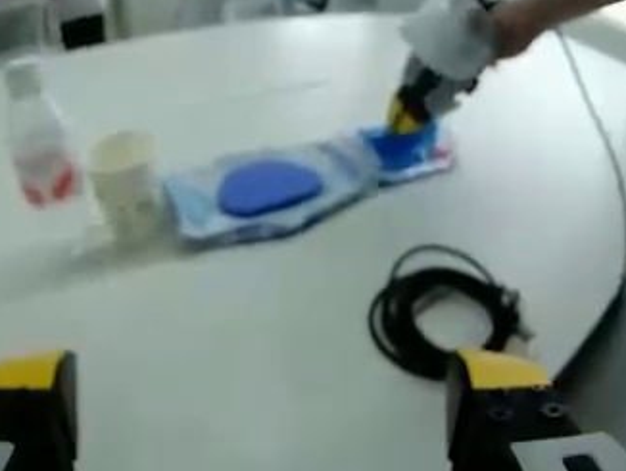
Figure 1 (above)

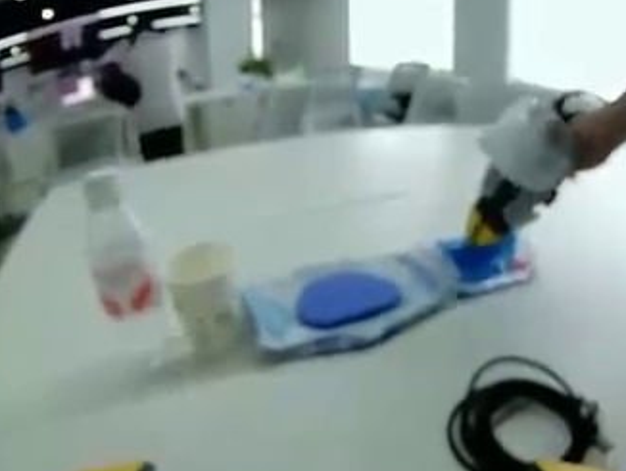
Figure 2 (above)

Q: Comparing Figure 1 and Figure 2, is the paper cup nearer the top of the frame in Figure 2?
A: no
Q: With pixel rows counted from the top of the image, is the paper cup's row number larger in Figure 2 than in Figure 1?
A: yes
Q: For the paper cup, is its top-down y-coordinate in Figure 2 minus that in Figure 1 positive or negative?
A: positive
